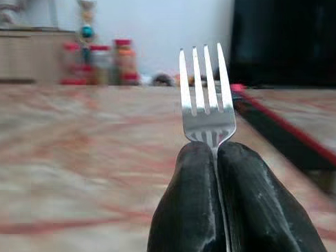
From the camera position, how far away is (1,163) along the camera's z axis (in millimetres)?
395

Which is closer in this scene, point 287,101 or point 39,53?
point 287,101

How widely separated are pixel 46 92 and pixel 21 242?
635 mm

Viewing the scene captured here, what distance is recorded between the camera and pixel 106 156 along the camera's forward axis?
0.41m

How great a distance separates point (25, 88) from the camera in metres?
0.84

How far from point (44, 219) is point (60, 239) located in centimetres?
3.8

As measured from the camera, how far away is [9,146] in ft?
1.48

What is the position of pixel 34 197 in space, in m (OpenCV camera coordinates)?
(-0.147, 0.078, 0.312)

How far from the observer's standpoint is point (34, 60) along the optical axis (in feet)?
3.24

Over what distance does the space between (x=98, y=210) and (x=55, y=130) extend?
27.9 cm

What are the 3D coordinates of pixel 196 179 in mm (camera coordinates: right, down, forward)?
(7, 13, 69)

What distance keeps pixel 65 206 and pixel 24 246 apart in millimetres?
60

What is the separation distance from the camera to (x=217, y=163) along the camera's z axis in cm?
9.1

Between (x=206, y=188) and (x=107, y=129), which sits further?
(x=107, y=129)

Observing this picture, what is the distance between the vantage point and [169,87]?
886 mm

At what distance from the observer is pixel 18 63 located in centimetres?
99.1

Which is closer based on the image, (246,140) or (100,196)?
(100,196)
